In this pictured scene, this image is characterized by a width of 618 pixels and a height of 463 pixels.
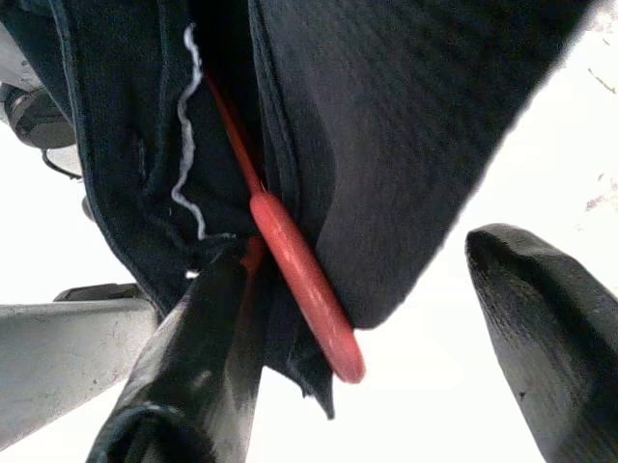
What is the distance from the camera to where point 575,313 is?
0.062 metres

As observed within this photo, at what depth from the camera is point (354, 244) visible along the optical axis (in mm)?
77

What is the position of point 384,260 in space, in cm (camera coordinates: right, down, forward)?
(1.4, 0.6, 7.4)

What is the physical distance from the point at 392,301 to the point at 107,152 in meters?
0.078

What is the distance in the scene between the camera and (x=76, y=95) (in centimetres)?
9.1

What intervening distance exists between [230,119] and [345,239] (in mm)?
51

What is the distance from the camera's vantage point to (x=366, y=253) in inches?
2.99

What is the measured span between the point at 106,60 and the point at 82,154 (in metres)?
0.023

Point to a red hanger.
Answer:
[299, 280]

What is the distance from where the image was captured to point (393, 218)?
0.220ft

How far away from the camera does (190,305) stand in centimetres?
6.5

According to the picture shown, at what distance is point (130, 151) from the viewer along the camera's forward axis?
10.1 cm

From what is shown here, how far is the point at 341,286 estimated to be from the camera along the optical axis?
0.281ft

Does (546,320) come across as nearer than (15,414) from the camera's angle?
Yes

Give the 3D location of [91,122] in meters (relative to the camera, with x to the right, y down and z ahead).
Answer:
(-0.053, -0.026, 0.093)

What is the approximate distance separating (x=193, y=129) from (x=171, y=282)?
42mm

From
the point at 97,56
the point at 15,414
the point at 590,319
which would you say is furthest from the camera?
the point at 15,414
